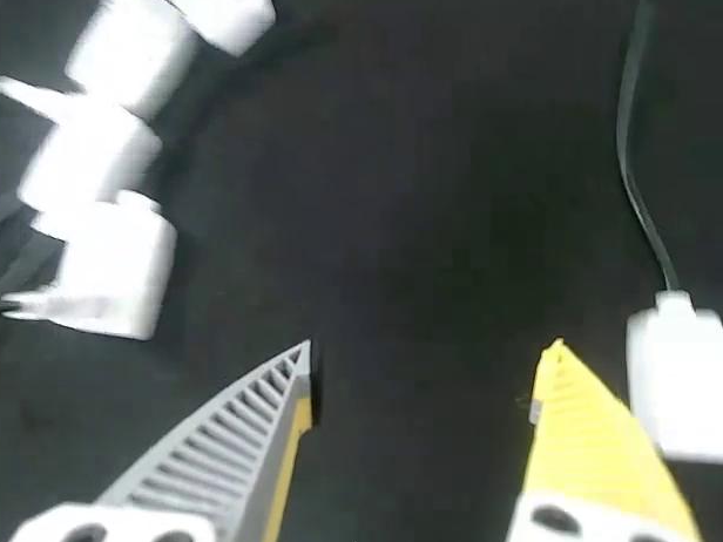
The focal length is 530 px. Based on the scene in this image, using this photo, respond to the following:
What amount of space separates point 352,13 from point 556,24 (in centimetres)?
9.2

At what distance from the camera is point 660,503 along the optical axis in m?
0.079

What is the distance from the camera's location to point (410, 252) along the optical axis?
21.9 centimetres

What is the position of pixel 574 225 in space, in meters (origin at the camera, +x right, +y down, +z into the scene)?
(0.087, -0.019, 0.223)

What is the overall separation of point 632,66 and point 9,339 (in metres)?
0.286

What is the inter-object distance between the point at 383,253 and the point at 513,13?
0.420 ft

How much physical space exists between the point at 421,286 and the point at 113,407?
129 mm

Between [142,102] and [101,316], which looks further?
[142,102]

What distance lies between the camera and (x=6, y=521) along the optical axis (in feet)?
0.640

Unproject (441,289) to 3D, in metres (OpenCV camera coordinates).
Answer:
(0.032, 0.007, 0.216)

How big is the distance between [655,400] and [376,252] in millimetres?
117

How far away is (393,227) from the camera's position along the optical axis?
0.221 meters

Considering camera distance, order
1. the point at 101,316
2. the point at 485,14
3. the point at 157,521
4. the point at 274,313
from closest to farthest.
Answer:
the point at 157,521 < the point at 101,316 < the point at 274,313 < the point at 485,14

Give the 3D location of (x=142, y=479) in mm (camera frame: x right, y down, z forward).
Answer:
(-33, 32, 81)

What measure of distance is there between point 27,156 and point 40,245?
41 millimetres

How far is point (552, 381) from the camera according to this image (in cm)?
11.1

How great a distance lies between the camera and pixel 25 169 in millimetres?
222

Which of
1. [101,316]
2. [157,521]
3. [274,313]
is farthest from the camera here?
[274,313]

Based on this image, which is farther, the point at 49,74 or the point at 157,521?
the point at 49,74

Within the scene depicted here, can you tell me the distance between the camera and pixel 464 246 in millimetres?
220

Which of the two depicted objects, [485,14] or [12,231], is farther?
[485,14]

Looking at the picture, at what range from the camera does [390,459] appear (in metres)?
0.202

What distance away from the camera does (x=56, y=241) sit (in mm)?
216
